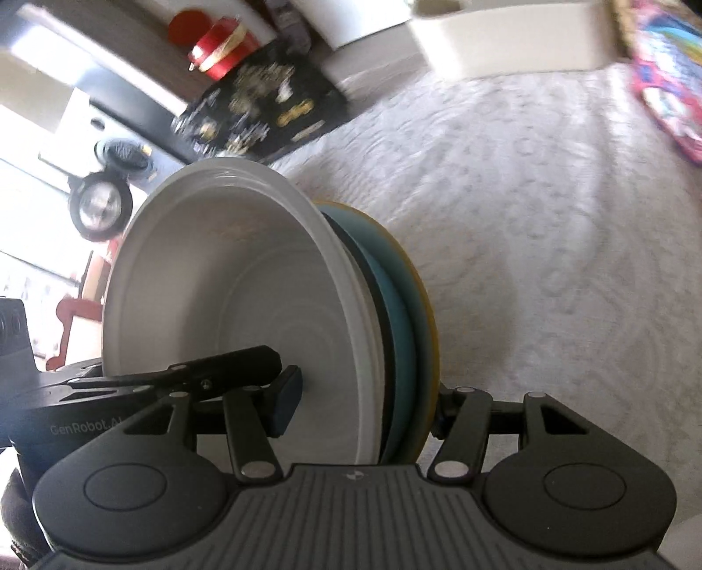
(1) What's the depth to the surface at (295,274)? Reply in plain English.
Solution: The camera is separated from the surface at (295,274) by 5.3 inches.
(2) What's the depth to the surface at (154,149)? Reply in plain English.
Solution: The camera is separated from the surface at (154,149) by 59.0 inches.
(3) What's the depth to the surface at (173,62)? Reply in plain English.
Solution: The camera is separated from the surface at (173,62) by 40.6 inches.
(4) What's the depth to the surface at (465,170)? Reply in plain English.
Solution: The camera is separated from the surface at (465,170) by 11.8 inches.
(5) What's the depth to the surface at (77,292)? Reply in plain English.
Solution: The camera is separated from the surface at (77,292) by 90.2 inches.
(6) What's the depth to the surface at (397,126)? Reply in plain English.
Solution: The camera is separated from the surface at (397,126) by 14.3 inches.
